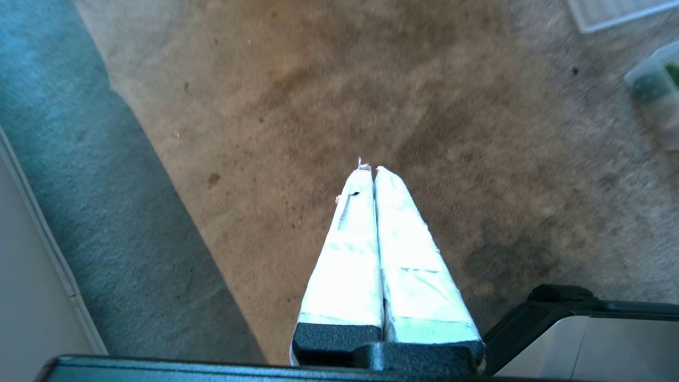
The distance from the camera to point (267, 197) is 618 mm.
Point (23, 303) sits 372 mm from the camera.
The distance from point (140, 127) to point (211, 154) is 148 mm.
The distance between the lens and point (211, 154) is 629 mm.
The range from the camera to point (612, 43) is 639 mm.
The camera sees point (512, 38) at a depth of 644 mm.
